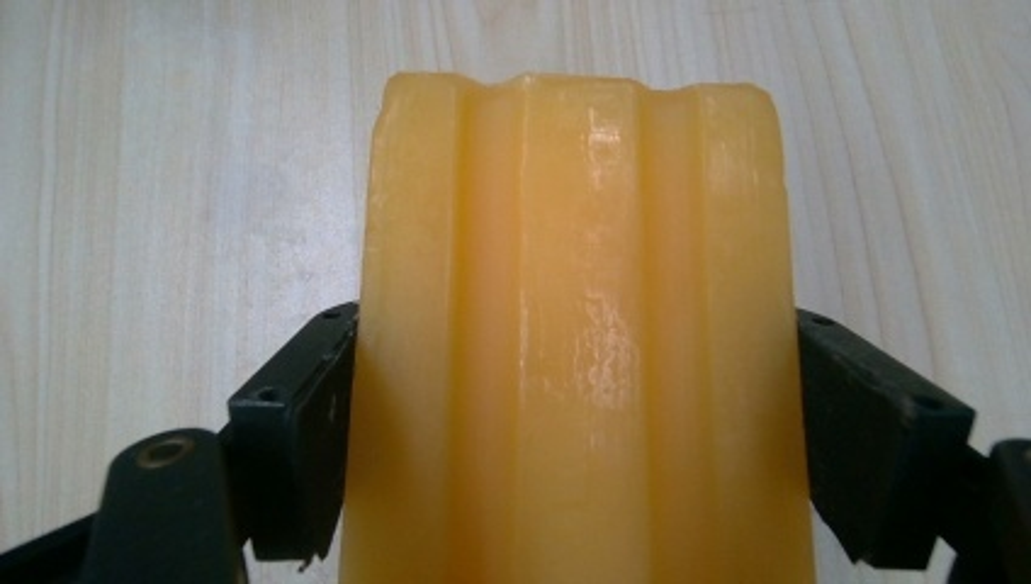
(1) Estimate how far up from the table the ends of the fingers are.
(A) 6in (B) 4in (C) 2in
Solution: C
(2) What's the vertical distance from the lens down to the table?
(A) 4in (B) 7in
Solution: B
